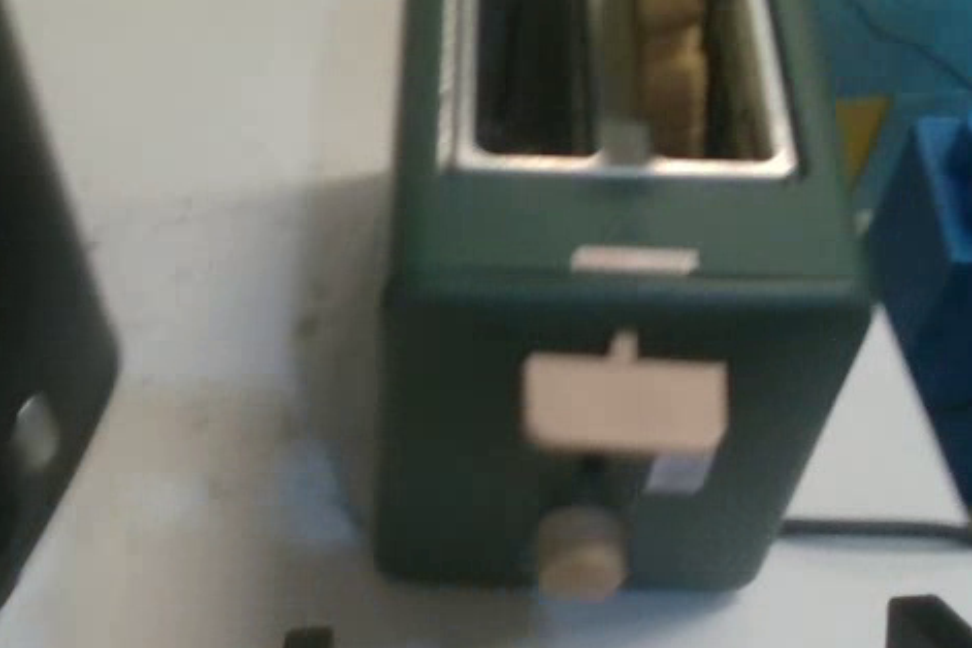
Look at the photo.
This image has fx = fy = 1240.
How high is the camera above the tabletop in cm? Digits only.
38.4
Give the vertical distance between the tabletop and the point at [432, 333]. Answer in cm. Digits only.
14.0
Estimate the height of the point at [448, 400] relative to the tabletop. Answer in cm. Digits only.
11.2
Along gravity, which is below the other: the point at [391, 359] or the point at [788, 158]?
point at [391, 359]
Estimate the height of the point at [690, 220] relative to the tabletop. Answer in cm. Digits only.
15.8
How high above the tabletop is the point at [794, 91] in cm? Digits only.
16.0
